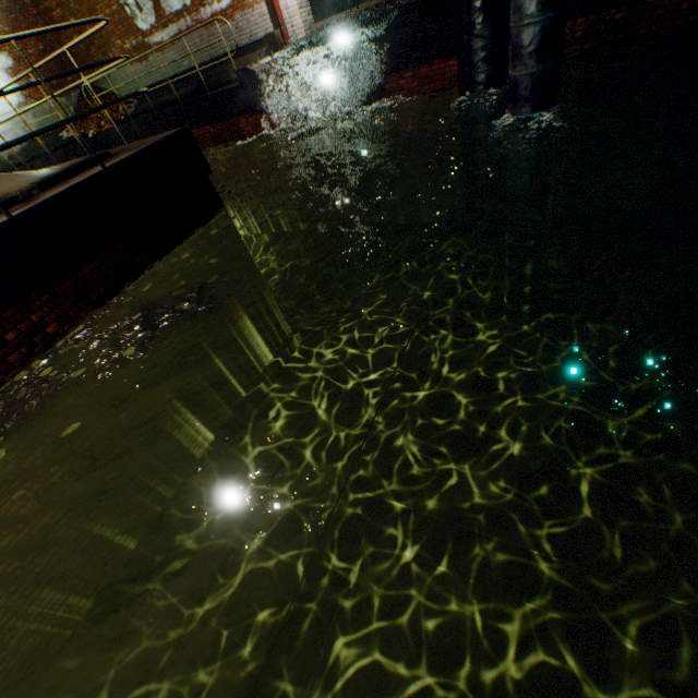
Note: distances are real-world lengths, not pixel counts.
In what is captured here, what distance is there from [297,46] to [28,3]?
11.0m

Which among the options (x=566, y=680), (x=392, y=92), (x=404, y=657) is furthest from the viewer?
(x=392, y=92)

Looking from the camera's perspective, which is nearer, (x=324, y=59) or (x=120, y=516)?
(x=120, y=516)

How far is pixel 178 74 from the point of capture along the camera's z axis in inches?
478

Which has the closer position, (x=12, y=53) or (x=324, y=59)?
(x=324, y=59)

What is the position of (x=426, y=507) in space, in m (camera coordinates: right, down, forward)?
(1.22, 2.48, 5.46)

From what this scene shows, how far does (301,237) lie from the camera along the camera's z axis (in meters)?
12.0

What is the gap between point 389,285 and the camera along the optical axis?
9688 mm

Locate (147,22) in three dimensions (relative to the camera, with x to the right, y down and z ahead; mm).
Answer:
(-6549, -10632, 11359)

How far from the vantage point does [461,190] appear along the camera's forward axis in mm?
8898

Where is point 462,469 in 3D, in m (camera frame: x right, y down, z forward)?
(1.91, 2.02, 5.85)

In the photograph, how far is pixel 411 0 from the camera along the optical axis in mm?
8352

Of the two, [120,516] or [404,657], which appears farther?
[120,516]

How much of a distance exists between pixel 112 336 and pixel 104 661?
4.36m

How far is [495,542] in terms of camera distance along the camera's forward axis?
4875mm

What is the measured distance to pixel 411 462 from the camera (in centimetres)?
615

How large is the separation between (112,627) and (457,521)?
16.7ft

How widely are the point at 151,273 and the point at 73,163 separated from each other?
6.18ft

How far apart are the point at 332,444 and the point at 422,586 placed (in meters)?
2.65

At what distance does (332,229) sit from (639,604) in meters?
10.8

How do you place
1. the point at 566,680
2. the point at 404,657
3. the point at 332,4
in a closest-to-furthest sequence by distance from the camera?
the point at 566,680, the point at 404,657, the point at 332,4

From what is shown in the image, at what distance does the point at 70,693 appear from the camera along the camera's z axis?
4.47m

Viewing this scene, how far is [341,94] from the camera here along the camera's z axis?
8617 mm
